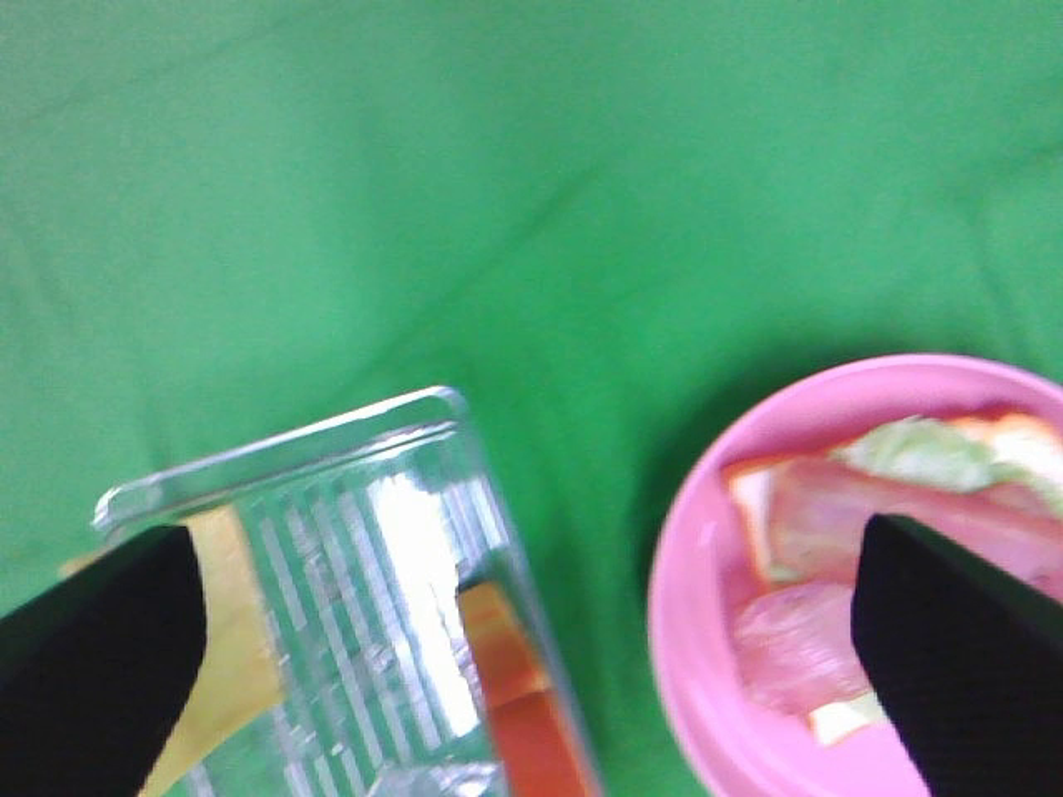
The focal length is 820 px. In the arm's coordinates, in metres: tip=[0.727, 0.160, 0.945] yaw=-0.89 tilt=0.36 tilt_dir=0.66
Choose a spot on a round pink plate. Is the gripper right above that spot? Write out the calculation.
Round pink plate: at (748, 751)
Where the gripper would land: (512, 435)
Offset right in the picture ≈ 0.094 m
Offset up in the picture ≈ -0.120 m
Picture right, in the arm's axes = (cos(yaw), sin(yaw)) = (cos(-0.89), sin(-0.89)) = (0.629, -0.777)
Picture up, in the arm's axes = (-sin(yaw), cos(yaw)) = (0.777, 0.629)
Move = offset right × picture right + offset up × picture up = 0.094 × (0.629, -0.777) + (-0.120) × (0.777, 0.629) = (-0.034, -0.149) m
New position = tip + move = (0.727, 0.160) + (-0.034, -0.149) = (0.693, 0.011) m
Distance to move = √((-0.034)² + (-0.149)²) = 0.153 m
Lined up (within 0.02 m)? 0.153 ≥ 0.02, so no
